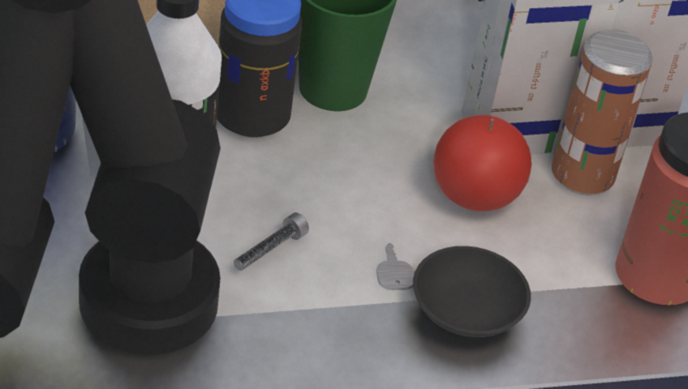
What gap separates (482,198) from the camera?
1.277 metres

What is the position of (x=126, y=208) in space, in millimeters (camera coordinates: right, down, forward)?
(-141, 9, 1082)

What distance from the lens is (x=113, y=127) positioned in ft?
3.448

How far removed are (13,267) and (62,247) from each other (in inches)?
6.91

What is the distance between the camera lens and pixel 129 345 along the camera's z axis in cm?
116.2

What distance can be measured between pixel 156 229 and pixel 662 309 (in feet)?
1.334

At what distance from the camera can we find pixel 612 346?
1.228 m

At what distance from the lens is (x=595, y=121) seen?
128.6 centimetres

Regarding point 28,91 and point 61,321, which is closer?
point 28,91

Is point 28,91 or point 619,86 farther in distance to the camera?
point 619,86

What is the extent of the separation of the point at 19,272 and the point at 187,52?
0.692ft

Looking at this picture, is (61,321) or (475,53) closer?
(61,321)

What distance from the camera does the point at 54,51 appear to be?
0.999 m

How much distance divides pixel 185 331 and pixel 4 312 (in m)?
0.142

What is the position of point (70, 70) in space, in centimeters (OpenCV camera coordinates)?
(-16.8, -7.6, 102.3)

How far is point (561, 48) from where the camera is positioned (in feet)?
4.245

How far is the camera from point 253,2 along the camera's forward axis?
127.9 centimetres

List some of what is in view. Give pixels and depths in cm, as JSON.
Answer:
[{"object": "bowl", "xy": [471, 291], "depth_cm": 124.6}, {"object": "bolt", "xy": [290, 229], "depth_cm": 125.8}]
